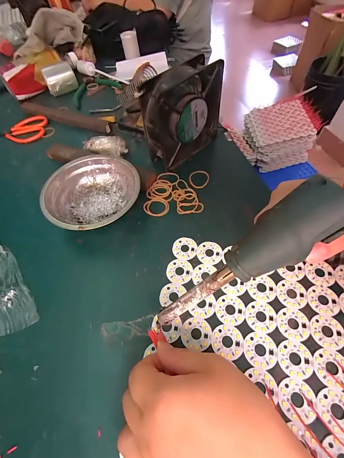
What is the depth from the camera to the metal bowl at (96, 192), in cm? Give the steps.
Opposite edges: (40, 192), (139, 192)
True span parallel to the image plane ≈ 14.0 cm
Span in pixels = 139 - 40 = 99 px
Focal length ≈ 210 px
Depth = focal length · true span / span in pixels = 210 · 14.0 / 99 = 29.7 cm
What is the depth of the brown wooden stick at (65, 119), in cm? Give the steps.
Opposite edges: (21, 104), (110, 129)
True span parallel to the image plane ≈ 19.2 cm
Span in pixels = √((110 - 21)² + (129 - 104)²) = 92 px
Depth = focal length · true span / span in pixels = 210 · 19.2 / 92 = 43.8 cm
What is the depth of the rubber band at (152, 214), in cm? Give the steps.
Opposite edges: (143, 207), (169, 207)
True span parallel to the image plane ≈ 3.8 cm
Span in pixels = 169 - 143 = 26 px
Depth = focal length · true span / span in pixels = 210 · 3.8 / 26 = 30.7 cm
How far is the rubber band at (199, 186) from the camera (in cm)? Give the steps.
Opposite edges: (188, 179), (209, 179)
True span parallel to the image plane ≈ 3.2 cm
Span in pixels = 209 - 188 = 21 px
Depth = focal length · true span / span in pixels = 210 · 3.2 / 21 = 32.0 cm
